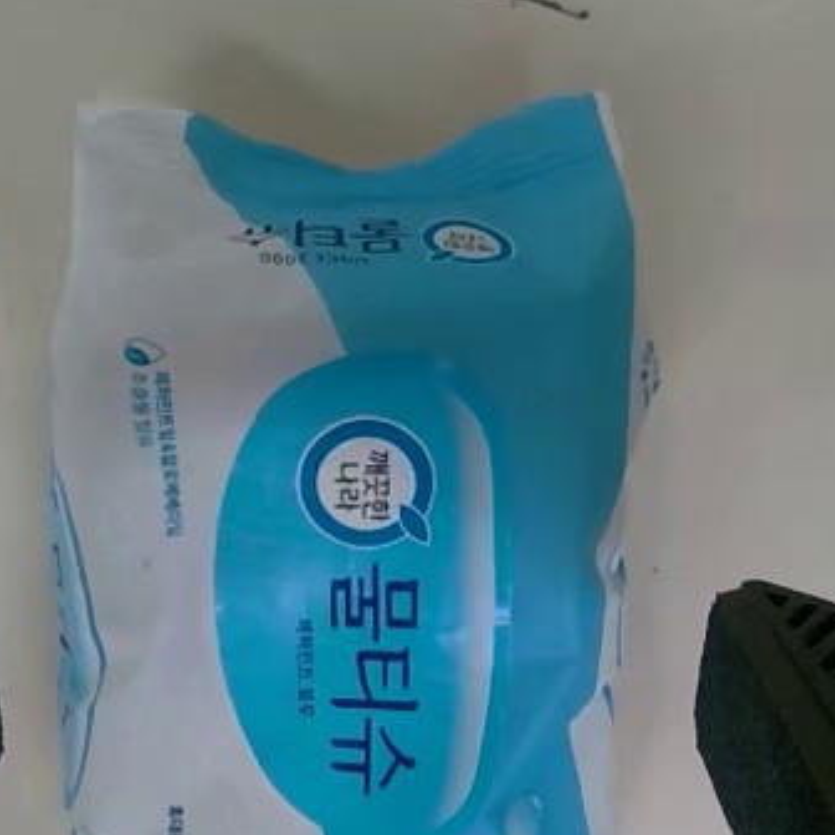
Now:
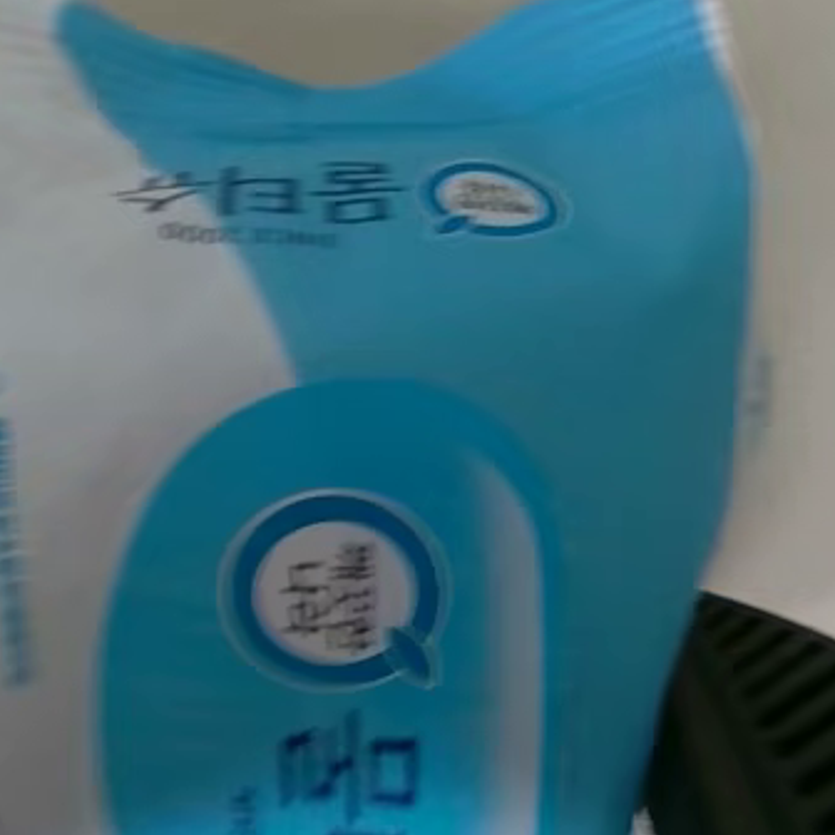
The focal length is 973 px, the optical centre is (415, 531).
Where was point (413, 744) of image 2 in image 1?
[415, 585]
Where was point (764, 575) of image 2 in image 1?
[670, 521]
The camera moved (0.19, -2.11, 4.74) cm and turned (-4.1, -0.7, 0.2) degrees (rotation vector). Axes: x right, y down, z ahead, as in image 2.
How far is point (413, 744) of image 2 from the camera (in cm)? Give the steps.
In image 1: (415, 585)
Lens distortion: small
Corrected for the turn = (415, 585) rotated by (4.1, 0.7, -0.2) degrees = (427, 515)
Disparity in y = 515 - 744 = -229 px
Pixels from centre = 515 - 531 = -16 px
Depth = (focal length * move down - pixels from centre * move ahead) / disparity = (973 * (-2.11) - (-16) * 4.74) / (-229) = (-2053.03 - (-75.84)) / (-229) = -1977.19 / (-229) = 8.6 cm
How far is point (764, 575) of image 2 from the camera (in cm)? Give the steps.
In image 1: (670, 521)
Lens distortion: small
Corrected for the turn = (670, 521) rotated by (4.1, 0.7, -0.2) degrees = (683, 450)
Disparity in y = 450 - 575 = -125 px
Pixels from centre = 450 - 531 = -81 px
Depth = (focal length * move down - pixels from centre * move ahead) / disparity = (973 * (-2.11) - (-81) * 4.74) / (-125) = (-2053.03 - (-383.94)) / (-125) = -1669.09 / (-125) = 13.4 cm
